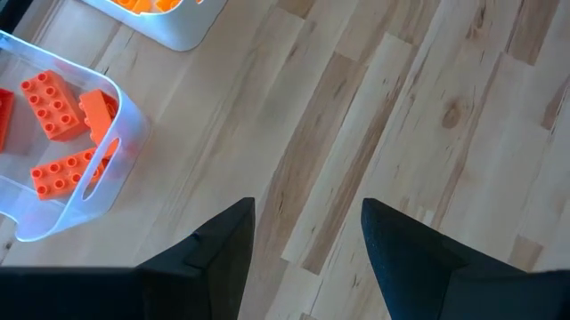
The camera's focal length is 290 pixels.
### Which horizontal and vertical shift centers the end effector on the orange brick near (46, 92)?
23.9 centimeters left; 2.6 centimeters up

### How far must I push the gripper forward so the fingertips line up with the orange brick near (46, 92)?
18.1 centimeters

